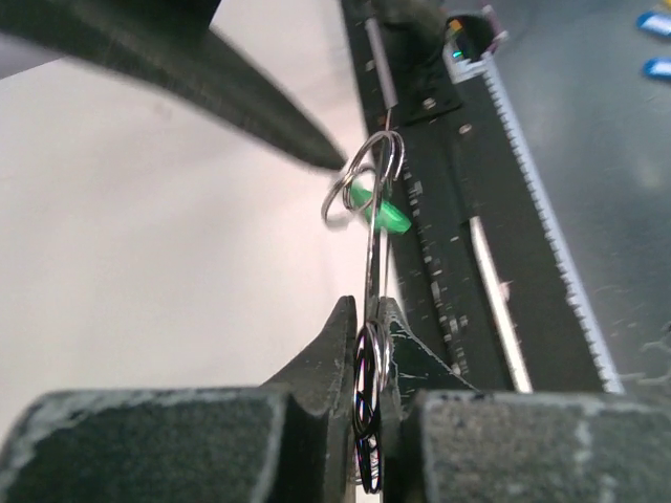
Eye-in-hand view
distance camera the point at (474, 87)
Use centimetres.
50.1 cm

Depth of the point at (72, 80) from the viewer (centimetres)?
74.4 cm

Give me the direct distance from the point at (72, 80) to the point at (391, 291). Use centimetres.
63.6 cm

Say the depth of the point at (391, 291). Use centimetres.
44.7 cm

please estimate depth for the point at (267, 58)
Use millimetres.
632 mm

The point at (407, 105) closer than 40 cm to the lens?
Nope

